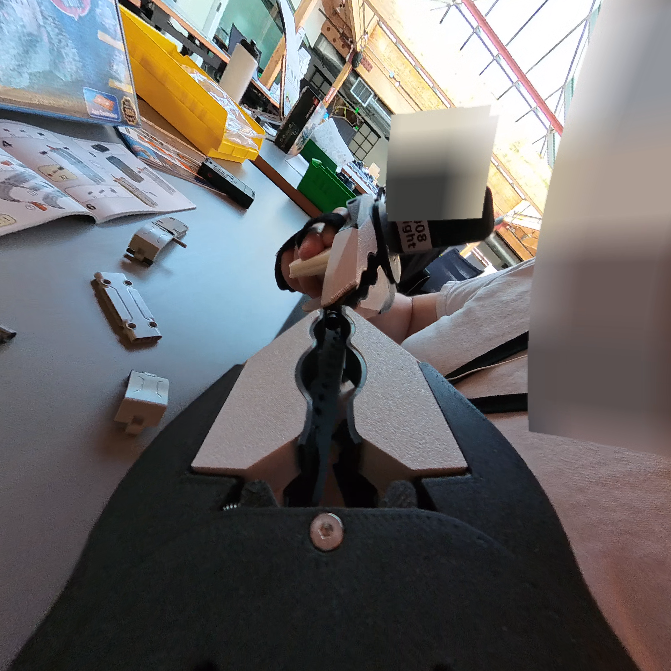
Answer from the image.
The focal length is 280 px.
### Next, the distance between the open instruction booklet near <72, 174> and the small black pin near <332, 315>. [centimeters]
About 34 cm, straight-line.

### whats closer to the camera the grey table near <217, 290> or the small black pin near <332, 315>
The closer one is the small black pin.

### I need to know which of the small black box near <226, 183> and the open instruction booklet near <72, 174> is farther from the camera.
The small black box is farther.

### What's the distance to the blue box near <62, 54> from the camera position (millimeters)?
Roughly 292 mm.

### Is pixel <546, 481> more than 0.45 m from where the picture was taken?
No

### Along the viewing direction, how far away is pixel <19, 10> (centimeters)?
That's 25 cm.

